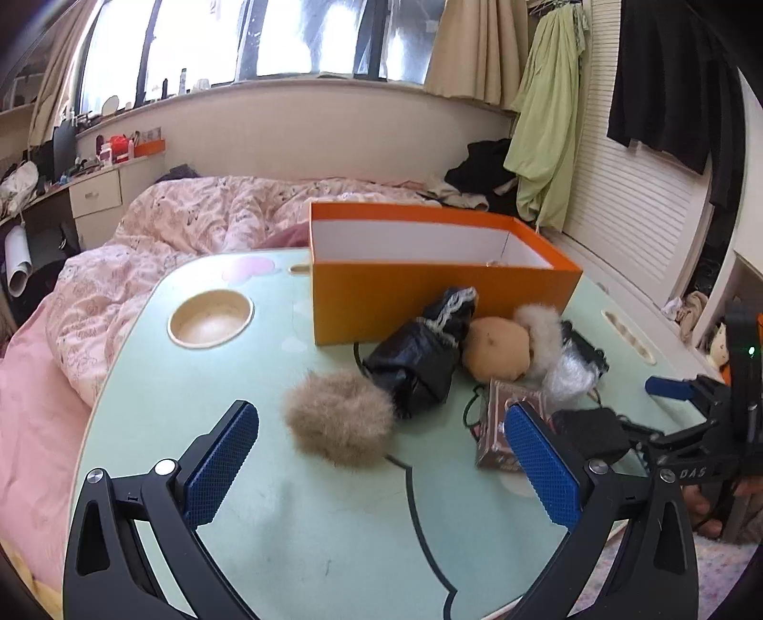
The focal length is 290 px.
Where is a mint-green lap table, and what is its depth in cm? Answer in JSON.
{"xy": [296, 534], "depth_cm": 10.7}
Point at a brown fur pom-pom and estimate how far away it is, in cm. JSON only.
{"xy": [341, 418], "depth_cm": 13.4}
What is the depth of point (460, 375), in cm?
20.4
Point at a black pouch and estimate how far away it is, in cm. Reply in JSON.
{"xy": [420, 363], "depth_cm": 15.8}
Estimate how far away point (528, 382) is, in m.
0.20
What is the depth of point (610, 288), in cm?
80.3
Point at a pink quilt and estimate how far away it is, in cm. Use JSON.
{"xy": [167, 239], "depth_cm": 69.6}
